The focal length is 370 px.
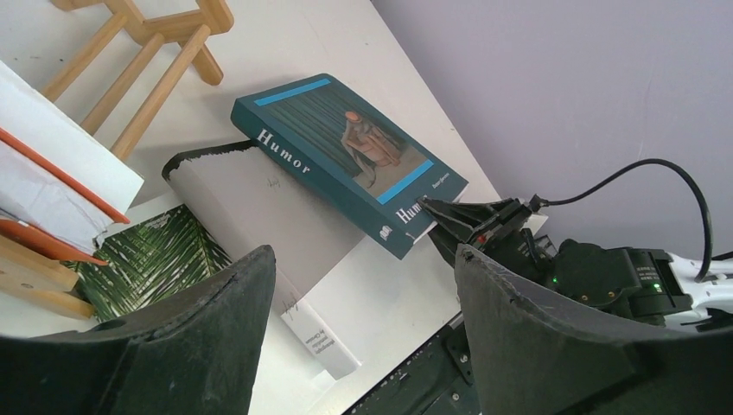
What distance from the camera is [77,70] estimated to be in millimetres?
404

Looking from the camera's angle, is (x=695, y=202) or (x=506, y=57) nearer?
(x=695, y=202)

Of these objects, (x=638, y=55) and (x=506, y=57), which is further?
(x=506, y=57)

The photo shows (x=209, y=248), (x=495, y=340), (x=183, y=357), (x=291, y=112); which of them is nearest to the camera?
(x=183, y=357)

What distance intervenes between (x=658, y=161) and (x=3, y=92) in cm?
81.1

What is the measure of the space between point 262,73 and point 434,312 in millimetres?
462

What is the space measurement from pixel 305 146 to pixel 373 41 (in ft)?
1.576

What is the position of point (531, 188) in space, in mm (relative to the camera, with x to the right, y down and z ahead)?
(351, -45, 798)

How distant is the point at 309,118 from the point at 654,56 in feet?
1.843

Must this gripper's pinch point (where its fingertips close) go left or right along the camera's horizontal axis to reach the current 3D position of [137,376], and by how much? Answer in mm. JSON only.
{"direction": "left", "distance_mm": 36}

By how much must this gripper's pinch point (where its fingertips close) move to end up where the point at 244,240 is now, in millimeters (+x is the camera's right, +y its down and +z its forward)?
(-118, 13, 206)

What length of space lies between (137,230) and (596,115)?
0.738 metres

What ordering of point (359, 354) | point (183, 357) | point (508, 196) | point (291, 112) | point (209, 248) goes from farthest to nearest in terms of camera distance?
point (508, 196), point (291, 112), point (209, 248), point (359, 354), point (183, 357)

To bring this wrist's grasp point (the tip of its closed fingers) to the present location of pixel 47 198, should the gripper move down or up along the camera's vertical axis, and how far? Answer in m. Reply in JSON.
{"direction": "up", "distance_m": 0.024}

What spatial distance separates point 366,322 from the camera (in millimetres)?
399

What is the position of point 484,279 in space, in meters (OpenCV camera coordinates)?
(0.035, 0.021, 0.112)

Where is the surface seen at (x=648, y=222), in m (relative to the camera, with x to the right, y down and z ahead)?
(0.508, 0.025, 0.666)

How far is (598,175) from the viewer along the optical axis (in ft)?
2.291

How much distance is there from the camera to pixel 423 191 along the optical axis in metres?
0.463

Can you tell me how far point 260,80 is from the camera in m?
0.586

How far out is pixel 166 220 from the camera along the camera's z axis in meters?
0.383

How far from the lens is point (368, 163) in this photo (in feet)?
1.497

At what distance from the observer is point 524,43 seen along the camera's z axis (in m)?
0.719

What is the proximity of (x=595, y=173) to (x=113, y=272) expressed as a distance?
0.769 meters

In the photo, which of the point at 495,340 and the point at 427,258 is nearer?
the point at 495,340

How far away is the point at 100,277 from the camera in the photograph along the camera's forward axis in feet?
1.095

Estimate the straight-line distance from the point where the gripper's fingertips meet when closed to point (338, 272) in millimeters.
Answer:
272
